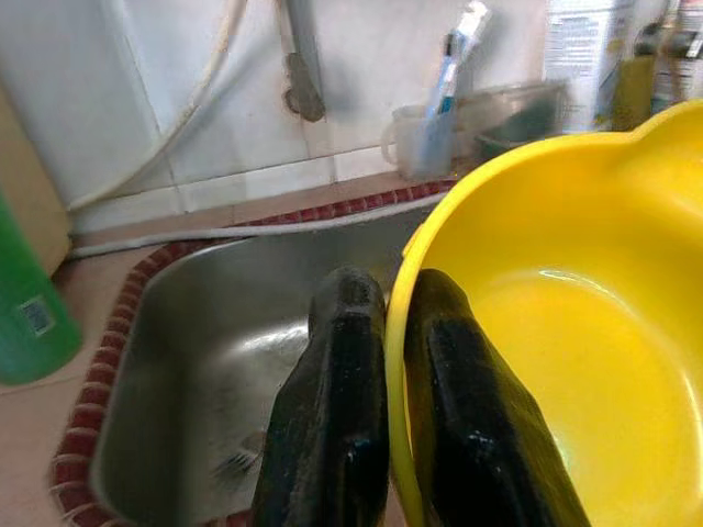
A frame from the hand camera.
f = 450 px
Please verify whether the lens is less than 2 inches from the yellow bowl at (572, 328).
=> Nope
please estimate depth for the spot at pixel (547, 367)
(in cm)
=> 13.5 centimeters
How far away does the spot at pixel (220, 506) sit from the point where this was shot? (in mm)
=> 361 millimeters
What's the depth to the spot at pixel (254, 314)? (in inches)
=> 20.3 inches
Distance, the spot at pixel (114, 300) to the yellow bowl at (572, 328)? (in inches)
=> 14.9 inches
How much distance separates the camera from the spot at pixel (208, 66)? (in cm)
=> 44.3 centimeters
